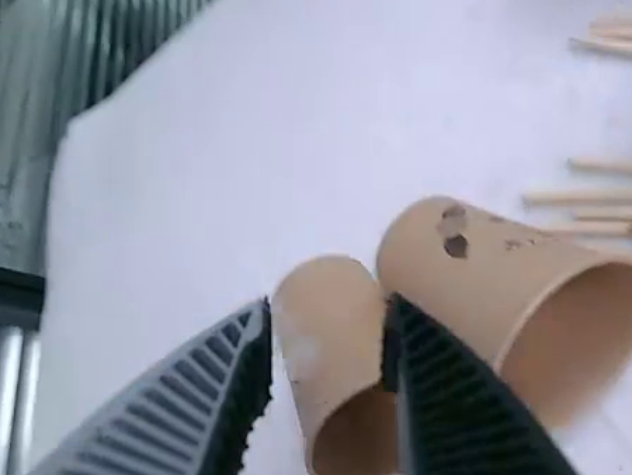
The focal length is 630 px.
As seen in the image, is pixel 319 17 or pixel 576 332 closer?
pixel 576 332

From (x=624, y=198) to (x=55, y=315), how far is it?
49.0 cm

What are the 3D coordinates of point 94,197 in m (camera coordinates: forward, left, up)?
(0.595, 0.209, 0.038)

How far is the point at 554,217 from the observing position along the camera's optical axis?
27.5 cm

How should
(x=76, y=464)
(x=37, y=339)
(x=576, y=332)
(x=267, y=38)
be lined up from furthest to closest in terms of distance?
(x=37, y=339) > (x=267, y=38) > (x=576, y=332) > (x=76, y=464)

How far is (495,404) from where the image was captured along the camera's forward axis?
102 mm

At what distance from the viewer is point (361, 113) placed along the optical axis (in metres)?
0.378

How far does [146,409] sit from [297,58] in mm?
375

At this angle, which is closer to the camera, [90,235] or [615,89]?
[615,89]

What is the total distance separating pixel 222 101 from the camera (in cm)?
49.2

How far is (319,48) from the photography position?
42.6 centimetres

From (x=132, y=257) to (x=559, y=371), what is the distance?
0.364 metres

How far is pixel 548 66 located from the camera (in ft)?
0.977

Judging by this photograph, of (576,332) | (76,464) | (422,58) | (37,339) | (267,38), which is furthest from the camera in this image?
(37,339)

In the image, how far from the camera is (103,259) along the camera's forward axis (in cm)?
54.8

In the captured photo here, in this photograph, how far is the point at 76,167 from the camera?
0.642 metres

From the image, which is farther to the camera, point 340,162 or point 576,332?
point 340,162

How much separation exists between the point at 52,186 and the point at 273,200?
367 millimetres

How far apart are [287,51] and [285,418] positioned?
0.253m

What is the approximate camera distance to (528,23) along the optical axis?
31.2 centimetres

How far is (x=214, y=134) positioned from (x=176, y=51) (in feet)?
0.439

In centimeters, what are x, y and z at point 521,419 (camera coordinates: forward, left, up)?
(9.9, -3.1, -2.7)

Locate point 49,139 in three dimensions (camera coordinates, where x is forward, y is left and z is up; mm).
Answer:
(754, 320, 117)
